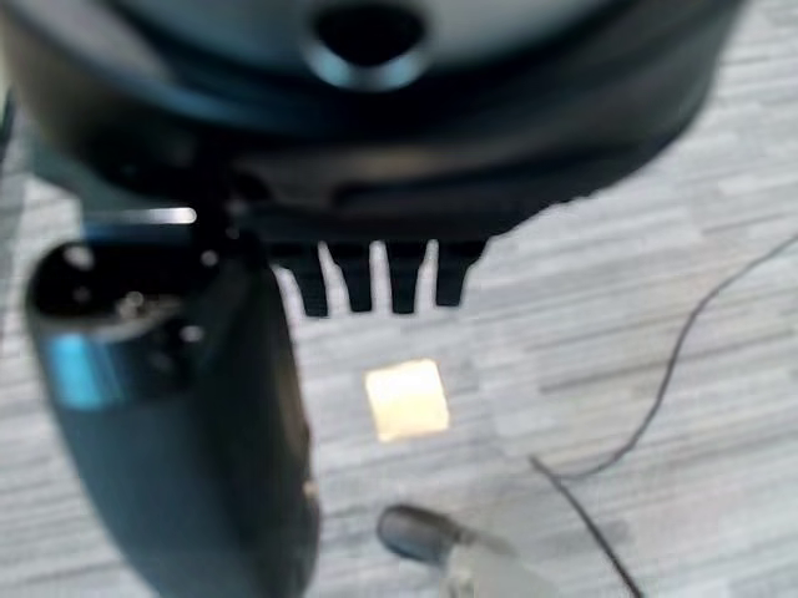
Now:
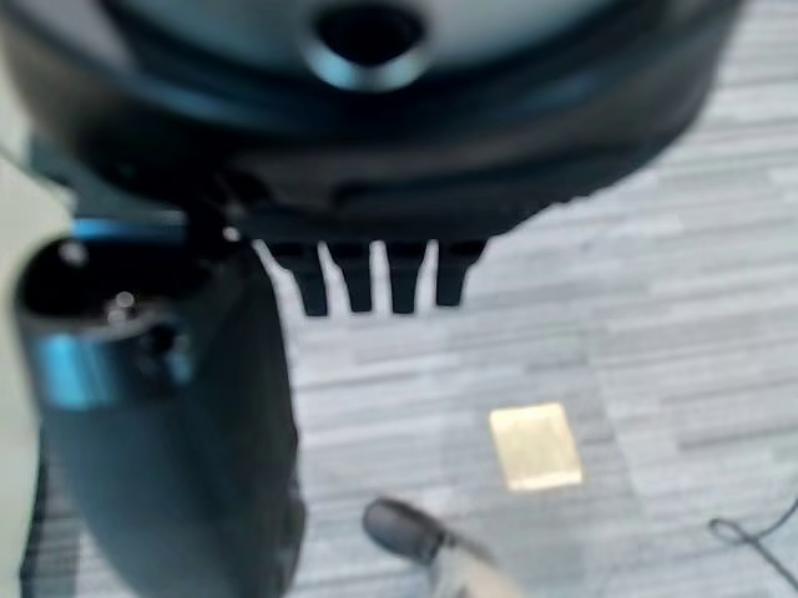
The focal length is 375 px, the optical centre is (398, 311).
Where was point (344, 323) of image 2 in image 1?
hidden
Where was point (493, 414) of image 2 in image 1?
[369, 374]
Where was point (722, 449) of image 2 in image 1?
[581, 389]
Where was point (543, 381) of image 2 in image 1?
[416, 340]
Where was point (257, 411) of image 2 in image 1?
on the gripper
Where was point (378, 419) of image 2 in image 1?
hidden
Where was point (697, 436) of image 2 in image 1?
[558, 379]
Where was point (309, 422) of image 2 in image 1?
hidden
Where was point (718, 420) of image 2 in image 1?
[579, 363]
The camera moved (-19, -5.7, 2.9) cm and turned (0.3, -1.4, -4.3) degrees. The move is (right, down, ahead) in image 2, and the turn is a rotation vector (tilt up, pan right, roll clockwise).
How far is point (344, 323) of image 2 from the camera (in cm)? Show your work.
Same point in image 1: hidden, so can't triangulate
Depth: about 64.7 cm
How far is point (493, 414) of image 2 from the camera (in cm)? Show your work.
Same point in image 1: (369, 374)
Lens distortion: small
With the camera's turn undone = (369, 374) rotated by (-0.3, 1.4, 4.3) degrees = (373, 374)
Disparity in x = 373 - 493 = -120 px
Pixels from centre = 373 - 398 = -25 px
Depth = (focal length * move right - pixels from centre * move ahead) / disparity = (375 * (-19) - (-25) * 2.9) / (-120) = (-7125 - (-72.5)) / (-120) = -7052.5 / (-120) = 58.8 cm
